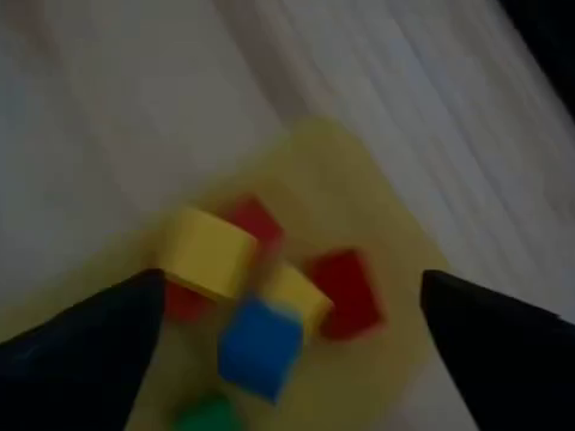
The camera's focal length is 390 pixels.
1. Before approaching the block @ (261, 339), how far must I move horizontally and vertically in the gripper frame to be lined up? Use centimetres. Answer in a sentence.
The alignment correction needed for the block @ (261, 339) in the end effector's frame is 0.9 centimetres to the left and 5.8 centimetres down.
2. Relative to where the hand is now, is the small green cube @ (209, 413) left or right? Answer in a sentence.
Relative to the end effector, the small green cube @ (209, 413) falls on the left.
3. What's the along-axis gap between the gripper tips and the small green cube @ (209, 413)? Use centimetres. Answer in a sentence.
For the fingertips to be even with the small green cube @ (209, 413), the arm must advance 4.0 centimetres.
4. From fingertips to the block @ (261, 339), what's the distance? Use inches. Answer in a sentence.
Distance from the claw tips to the block @ (261, 339) is estimated at 3.1 inches.
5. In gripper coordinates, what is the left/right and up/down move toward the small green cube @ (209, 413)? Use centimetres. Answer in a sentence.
Aligning the claw with the small green cube @ (209, 413) in the tool frame takes 3.3 centimetres to the left and 9.2 centimetres down.
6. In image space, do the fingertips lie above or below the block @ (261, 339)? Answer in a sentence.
The fingertips appear above the block @ (261, 339) in the photo.
